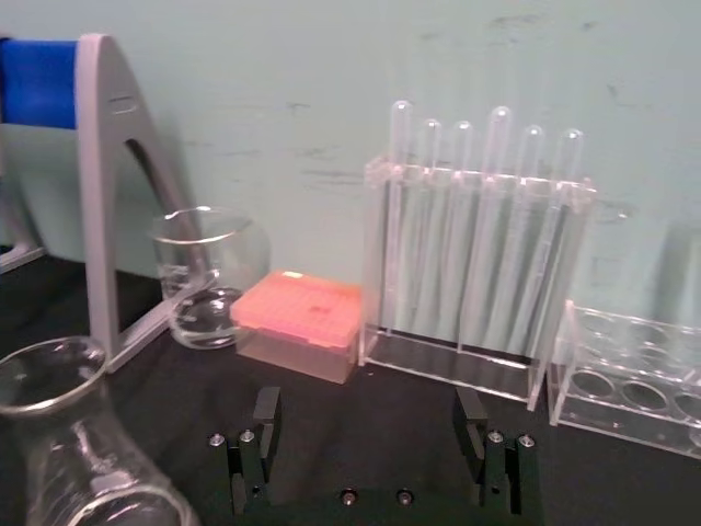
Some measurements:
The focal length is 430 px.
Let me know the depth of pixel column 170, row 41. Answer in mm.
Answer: 401 millimeters
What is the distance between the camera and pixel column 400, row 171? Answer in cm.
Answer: 32.8 centimeters
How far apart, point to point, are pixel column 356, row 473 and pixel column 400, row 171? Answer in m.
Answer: 0.221 meters
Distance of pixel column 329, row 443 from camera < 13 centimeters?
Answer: no
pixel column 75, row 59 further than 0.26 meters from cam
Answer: yes
